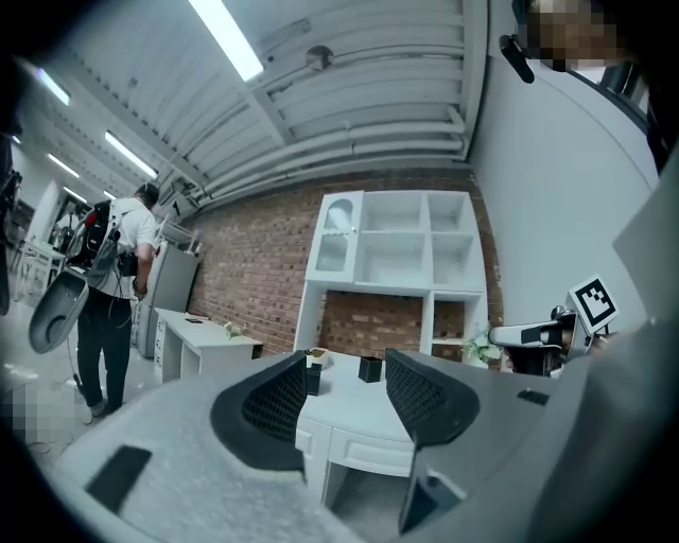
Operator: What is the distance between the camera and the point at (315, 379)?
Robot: 0.53 m
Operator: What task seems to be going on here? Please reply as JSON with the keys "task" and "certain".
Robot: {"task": "using a gripper near a white desk with small dark containers on it", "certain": false}
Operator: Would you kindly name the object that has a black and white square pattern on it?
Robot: A fiducial marker
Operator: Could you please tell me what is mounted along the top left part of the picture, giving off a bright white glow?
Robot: Ceiling lights
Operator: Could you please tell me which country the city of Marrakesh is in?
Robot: Morocco
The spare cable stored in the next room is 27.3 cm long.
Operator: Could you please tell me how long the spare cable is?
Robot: The spare cable is 27.3 cm long.
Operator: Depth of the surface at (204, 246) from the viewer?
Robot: 1.98 m
